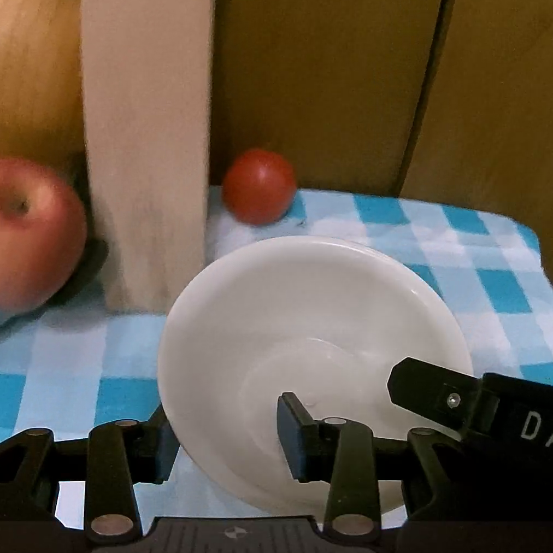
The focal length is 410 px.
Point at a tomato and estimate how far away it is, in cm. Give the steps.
Pixel: (258, 187)
Edge pixels: (242, 221), (276, 153)
Size in the image = √((276 - 242)² + (221 - 153)²) = 76 px
Real size ≈ 6.6 cm
Distance = focal length × real size / size in the image = 410 × 6.6 / 76 = 35.6 cm
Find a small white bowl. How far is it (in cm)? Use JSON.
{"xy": [316, 318], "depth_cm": 16.8}
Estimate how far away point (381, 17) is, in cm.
26.2
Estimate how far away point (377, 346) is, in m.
0.162
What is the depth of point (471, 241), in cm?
37.3
